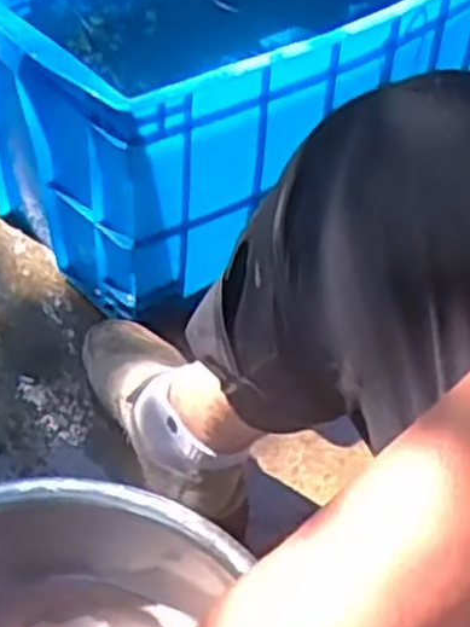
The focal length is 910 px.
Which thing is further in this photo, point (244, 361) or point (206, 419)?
point (206, 419)

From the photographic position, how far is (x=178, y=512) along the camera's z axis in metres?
0.72

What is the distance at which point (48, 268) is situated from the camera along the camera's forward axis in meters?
1.09

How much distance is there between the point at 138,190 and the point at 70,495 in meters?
0.31

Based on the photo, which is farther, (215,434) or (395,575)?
(215,434)

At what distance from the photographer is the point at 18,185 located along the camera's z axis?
1093 millimetres

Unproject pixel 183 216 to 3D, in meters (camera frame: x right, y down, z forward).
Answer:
(-0.053, -0.099, 0.936)

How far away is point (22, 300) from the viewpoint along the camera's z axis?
1053mm

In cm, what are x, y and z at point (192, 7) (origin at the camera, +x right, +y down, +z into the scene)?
(-5.5, -39.8, 118.6)

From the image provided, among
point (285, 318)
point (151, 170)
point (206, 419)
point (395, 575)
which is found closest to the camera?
point (395, 575)

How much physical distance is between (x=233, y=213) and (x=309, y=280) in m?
0.50

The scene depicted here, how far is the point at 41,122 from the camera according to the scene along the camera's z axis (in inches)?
36.31

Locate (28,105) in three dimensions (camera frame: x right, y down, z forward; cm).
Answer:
(-20.7, -20.9, 91.8)

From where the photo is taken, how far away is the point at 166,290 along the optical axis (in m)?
1.01

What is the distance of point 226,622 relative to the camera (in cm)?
35.9

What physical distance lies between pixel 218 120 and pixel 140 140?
0.08 m

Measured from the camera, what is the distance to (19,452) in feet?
2.99

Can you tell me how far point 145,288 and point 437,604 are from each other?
26.65 inches

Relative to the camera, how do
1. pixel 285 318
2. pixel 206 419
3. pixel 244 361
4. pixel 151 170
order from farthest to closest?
1. pixel 151 170
2. pixel 206 419
3. pixel 244 361
4. pixel 285 318

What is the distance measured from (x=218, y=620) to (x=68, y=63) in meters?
0.60

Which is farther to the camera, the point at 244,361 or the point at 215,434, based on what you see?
the point at 215,434

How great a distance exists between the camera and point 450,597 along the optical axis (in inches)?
13.31

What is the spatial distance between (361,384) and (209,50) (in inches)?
33.16
